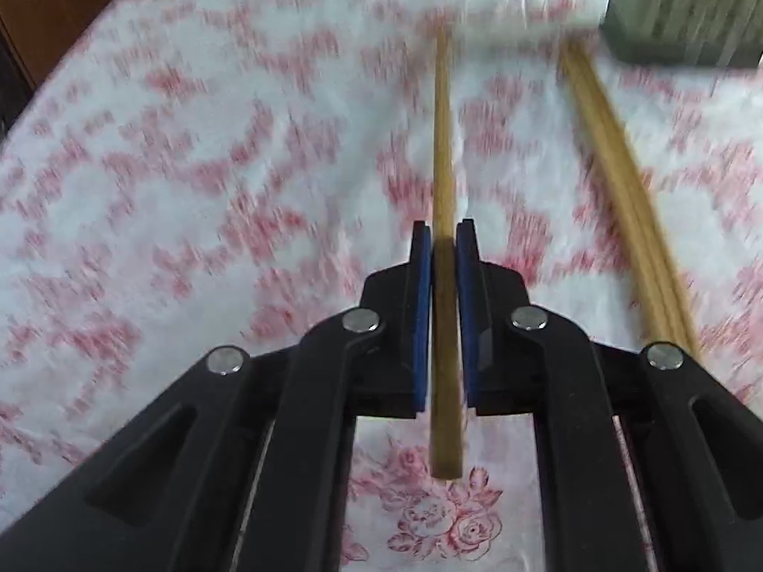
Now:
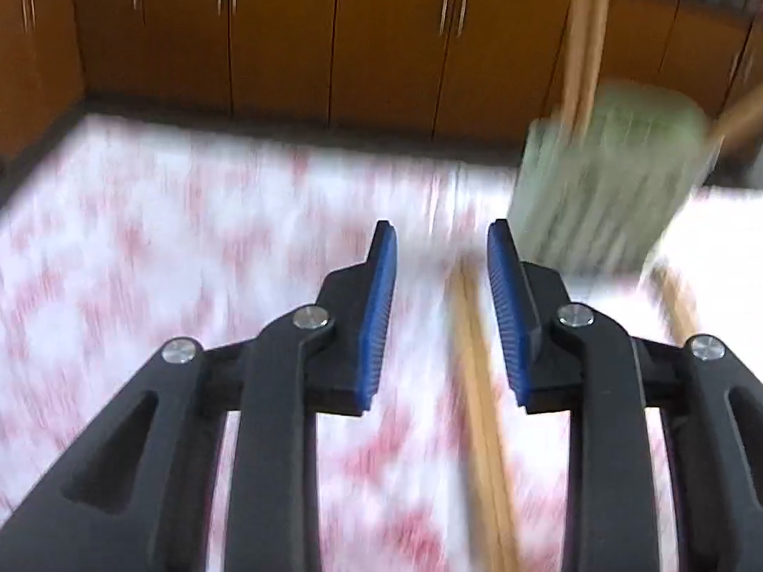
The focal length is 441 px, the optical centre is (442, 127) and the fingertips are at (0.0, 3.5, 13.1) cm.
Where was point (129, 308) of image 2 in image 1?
[166, 148]
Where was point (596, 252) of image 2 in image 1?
[713, 39]
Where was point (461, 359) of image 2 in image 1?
[593, 136]
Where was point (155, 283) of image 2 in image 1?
[199, 116]
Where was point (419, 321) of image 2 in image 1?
[535, 112]
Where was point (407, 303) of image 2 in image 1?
[515, 92]
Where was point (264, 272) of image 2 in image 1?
[334, 80]
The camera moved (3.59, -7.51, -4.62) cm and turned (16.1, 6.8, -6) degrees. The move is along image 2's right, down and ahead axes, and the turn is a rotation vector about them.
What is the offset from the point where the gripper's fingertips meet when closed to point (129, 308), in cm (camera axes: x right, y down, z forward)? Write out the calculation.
Same point in image 1: (166, 148)
Lens distortion: too large to triangulate
Depth ≈ 23.2 cm
Right of the camera ≈ -22.0 cm
Down from the camera ≈ 12.7 cm
From the fingertips = (right, down, depth) - fingertips = (-22.0, 12.7, 23.2) - (0.0, 3.5, 13.1) = (-22.0, 9.2, 10.1) cm
If I closed now, would that point be between the fingertips? no
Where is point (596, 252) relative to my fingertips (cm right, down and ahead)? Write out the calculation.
Same point in image 1: (713, 39)
Lens distortion: too large to triangulate
Depth ≈ 31.1 cm
Right of the camera ≈ 11.7 cm
Down from the camera ≈ 9.5 cm
From the fingertips = (right, down, depth) - fingertips = (11.7, 9.5, 31.1) - (0.0, 3.5, 13.1) = (11.7, 6.0, 18.0) cm
If I closed now, would that point be between the fingertips? no
